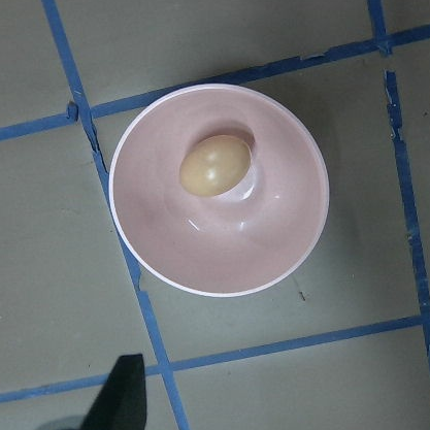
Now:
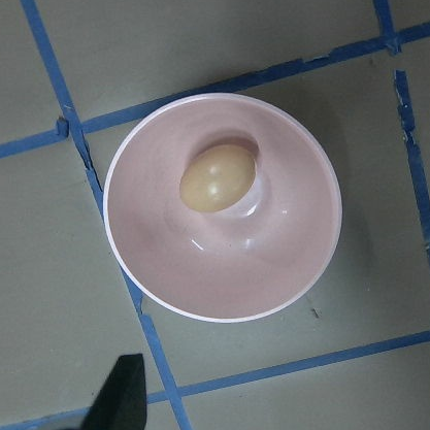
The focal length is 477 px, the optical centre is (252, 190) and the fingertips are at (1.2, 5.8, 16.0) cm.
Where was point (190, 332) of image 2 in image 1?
[184, 306]
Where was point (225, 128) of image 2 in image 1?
[224, 119]
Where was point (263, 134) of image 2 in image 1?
[259, 125]
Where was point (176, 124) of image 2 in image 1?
[179, 112]
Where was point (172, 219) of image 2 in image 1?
[172, 201]
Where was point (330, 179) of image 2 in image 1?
[320, 169]
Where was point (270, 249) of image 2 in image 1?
[262, 231]
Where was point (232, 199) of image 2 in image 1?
[228, 185]
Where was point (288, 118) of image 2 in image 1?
[283, 110]
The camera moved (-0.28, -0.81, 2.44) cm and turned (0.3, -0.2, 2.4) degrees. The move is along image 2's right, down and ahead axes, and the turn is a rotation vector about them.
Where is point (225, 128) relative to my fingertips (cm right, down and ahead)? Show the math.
Same point in image 1: (224, 119)
Lens distortion: small
Without the rotation = (224, 119) rotated by (-0.3, 0.2, -2.4) degrees = (223, 123)
Shift in y = 123 − 128 = -5 px, too small to triangulate
Depth ≈ 33.3 cm
Right of the camera = (x − centre x) × depth ÷ focal length = (225 − 252) × 33.3 ÷ 477 = -1.9 cm
Down from the camera = (y − centre y) × depth ÷ focal length = (128 − 190) × 33.3 ÷ 477 = -4.3 cm
Offset = (right, down, depth) − fingertips = (-1.9, -4.3, 33.3) − (1.2, 5.8, 16.0) = (-3.1, -10.1, 17.3) cm
Between the fingers? no
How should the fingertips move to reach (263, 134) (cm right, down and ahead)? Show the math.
Same point in image 1: (259, 125)
Lens distortion: small
Without the rotation = (259, 125) rotated by (-0.3, 0.2, -2.4) degrees = (258, 127)
Shift in y = 127 − 134 = -7 px, too small to triangulate
Depth ≈ 33.2 cm
Right of the camera = (x − centre x) × depth ÷ focal length = (263 − 252) × 33.2 ÷ 477 = 0.8 cm
Down from the camera = (y − centre y) × depth ÷ focal length = (134 − 190) × 33.2 ÷ 477 = -3.9 cm
Offset = (right, down, depth) − fingertips = (0.8, -3.9, 33.2) − (1.2, 5.8, 16.0) = (-0.4, -9.7, 17.2) cm
Between the fingers? no
